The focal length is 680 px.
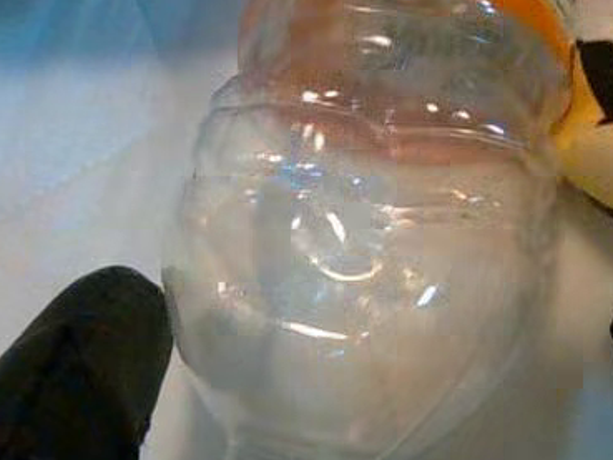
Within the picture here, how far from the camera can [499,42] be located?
0.097 meters

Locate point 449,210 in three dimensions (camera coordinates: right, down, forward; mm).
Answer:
(19, -3, 89)

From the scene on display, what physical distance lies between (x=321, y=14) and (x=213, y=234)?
3.7 centimetres

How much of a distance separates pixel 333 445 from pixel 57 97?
9.5 centimetres

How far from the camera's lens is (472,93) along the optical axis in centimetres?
9.5

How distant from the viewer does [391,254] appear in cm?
8.8

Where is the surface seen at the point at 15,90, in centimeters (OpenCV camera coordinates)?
(-6.0, -2.9, 14.3)

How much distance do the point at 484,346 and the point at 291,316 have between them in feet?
0.083

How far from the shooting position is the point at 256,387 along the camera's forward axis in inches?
3.35

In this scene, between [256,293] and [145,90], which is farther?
[145,90]

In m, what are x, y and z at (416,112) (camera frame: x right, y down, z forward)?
(0.015, -0.016, 0.093)

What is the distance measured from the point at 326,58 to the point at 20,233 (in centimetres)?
7.0

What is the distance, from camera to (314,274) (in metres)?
0.087

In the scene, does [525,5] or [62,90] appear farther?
[62,90]

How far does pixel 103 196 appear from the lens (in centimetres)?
13.0

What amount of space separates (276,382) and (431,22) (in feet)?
0.182

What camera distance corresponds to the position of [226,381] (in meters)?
0.087

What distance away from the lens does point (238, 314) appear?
3.45 inches

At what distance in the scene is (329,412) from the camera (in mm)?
84

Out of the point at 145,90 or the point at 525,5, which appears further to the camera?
the point at 145,90
